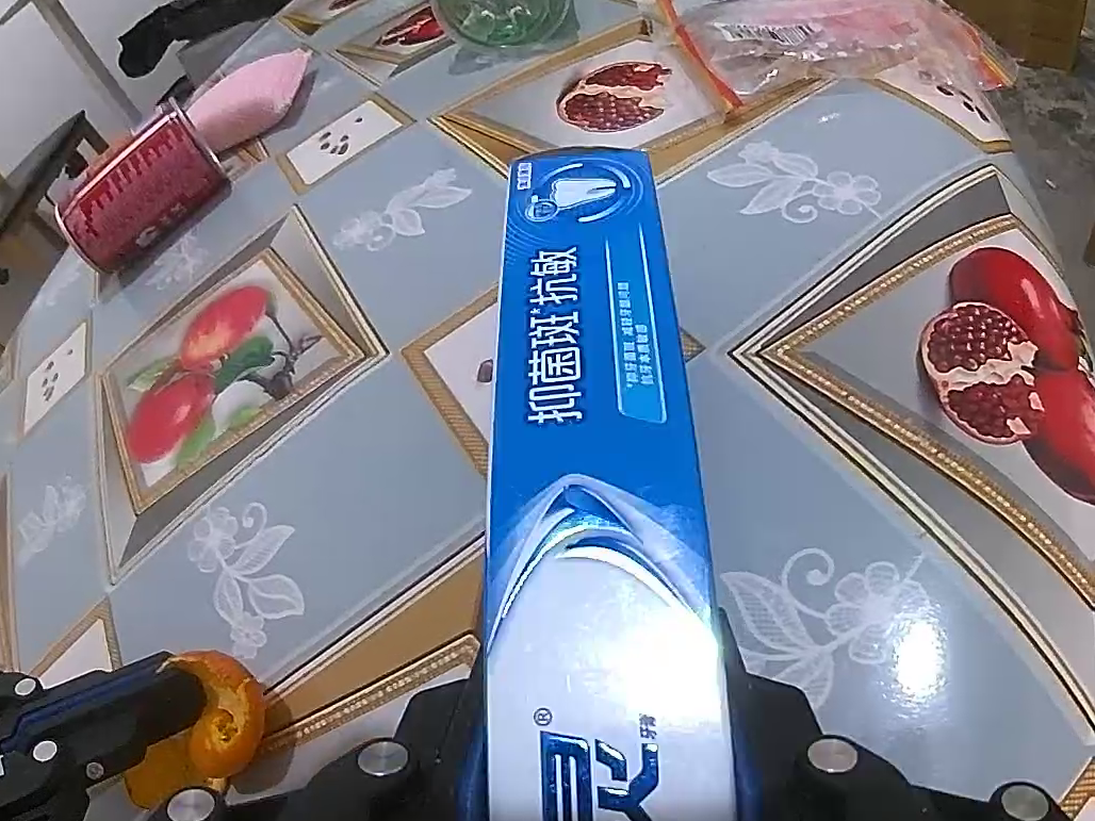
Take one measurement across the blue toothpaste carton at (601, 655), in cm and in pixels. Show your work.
Actual size ≈ 3.3 cm
Edges: (486, 660), (719, 650)
Apparent size = sqrt((719 - 486)^2 + (660 - 650)^2) = 233 px
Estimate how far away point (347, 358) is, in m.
0.21
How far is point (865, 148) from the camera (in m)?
0.20
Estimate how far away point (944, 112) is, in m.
0.20
